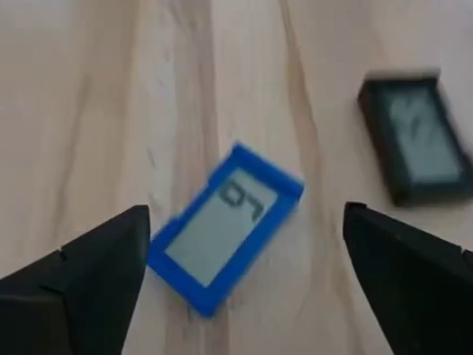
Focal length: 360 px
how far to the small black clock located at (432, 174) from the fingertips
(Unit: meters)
My estimate: 0.091 meters.
